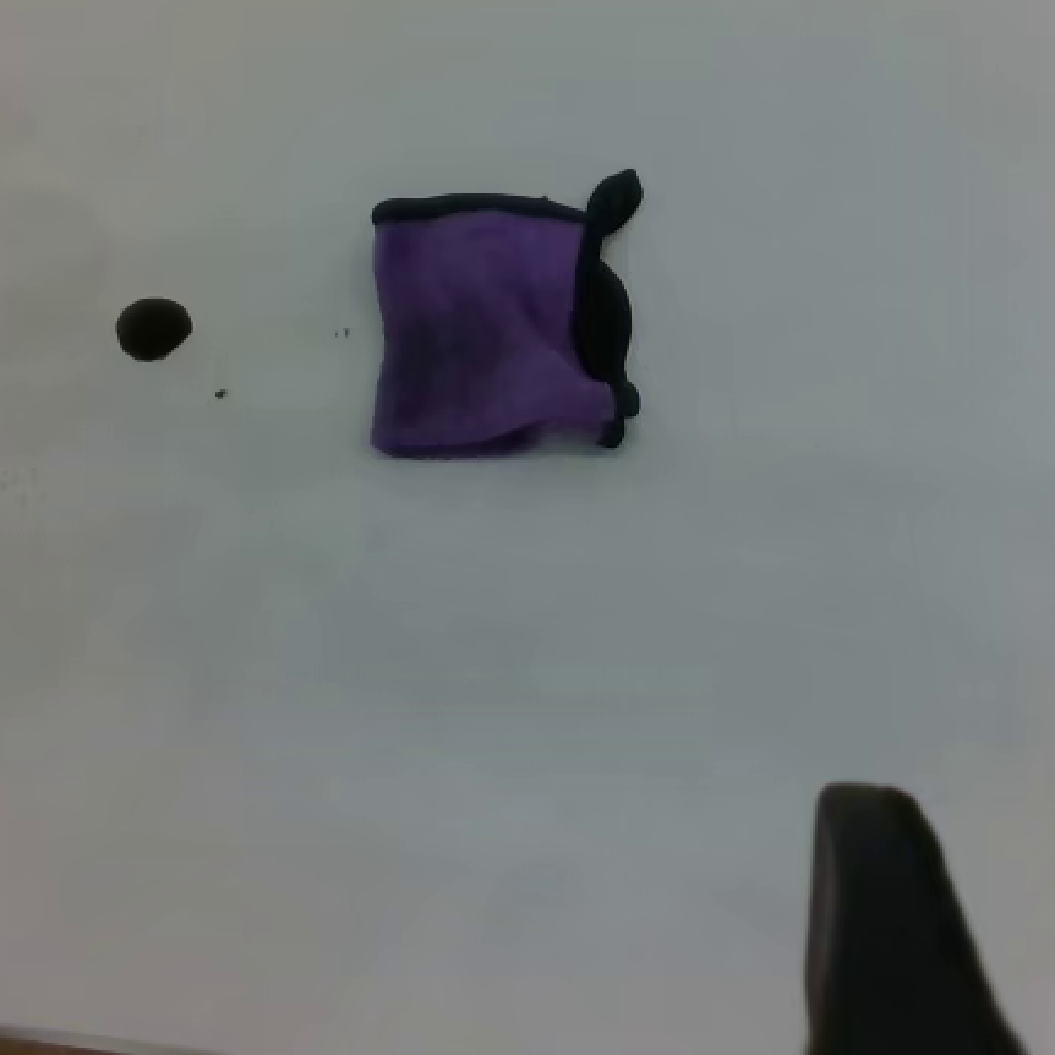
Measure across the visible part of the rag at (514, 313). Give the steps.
True span: about 9.9 cm
Opposite edges: (379, 312), (629, 315)
Apparent span = sqrt((629 - 379)^2 + (315 - 312)^2) = 250 px
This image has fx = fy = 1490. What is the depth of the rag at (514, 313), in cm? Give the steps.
Depth = focal length * true span / apparent span = 1490 * 9.9 / 250 = 59.0 cm
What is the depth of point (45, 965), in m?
0.47
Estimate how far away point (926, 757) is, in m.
0.49
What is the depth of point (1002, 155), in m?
0.62
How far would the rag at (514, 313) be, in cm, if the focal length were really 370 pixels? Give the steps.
Depth = focal length * true span / apparent span = 370 * 9.9 / 250 = 14.7 cm
